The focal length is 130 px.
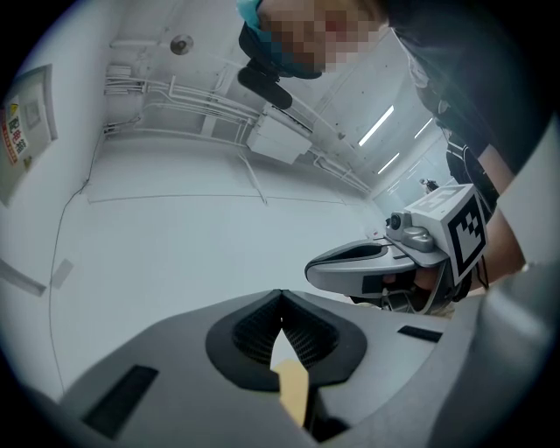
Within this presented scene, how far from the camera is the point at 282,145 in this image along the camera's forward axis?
5.959ft

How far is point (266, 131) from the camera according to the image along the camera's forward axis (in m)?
1.537

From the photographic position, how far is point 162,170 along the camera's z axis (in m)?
0.950

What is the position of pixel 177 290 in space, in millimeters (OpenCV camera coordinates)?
(-589, 388, 599)

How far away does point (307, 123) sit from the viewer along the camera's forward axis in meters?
1.715

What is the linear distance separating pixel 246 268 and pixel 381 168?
625.3 centimetres

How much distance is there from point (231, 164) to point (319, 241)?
1.492 metres

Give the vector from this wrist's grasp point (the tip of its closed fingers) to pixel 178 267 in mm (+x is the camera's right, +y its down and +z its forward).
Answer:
(-631, 216, 563)

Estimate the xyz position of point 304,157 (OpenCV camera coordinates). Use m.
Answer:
(0.587, -1.526, 2.850)

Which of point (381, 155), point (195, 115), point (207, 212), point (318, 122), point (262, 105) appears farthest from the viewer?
point (381, 155)

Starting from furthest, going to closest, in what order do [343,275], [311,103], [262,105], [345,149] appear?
[345,149]
[311,103]
[262,105]
[343,275]

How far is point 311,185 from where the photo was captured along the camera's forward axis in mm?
2553

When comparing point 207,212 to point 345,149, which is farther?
point 345,149

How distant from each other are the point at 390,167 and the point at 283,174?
5624 mm

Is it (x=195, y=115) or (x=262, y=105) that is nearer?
(x=195, y=115)

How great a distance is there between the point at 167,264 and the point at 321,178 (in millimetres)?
3420

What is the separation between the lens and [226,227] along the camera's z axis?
1.019m

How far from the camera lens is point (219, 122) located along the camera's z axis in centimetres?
145.2

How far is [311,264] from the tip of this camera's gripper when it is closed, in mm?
38

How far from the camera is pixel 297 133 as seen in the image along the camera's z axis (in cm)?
174.0

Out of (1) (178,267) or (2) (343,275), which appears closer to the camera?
(2) (343,275)

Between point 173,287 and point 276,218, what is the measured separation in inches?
42.57

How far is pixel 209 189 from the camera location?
114.8cm

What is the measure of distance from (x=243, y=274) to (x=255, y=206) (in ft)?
2.321

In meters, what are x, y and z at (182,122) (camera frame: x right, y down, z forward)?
(-1.200, -1.258, 1.168)

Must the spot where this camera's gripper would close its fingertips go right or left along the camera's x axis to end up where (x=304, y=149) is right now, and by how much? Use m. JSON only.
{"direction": "right", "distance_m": 0.401}

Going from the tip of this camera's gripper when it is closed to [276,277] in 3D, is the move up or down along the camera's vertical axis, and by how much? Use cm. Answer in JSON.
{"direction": "down", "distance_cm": 37.9}
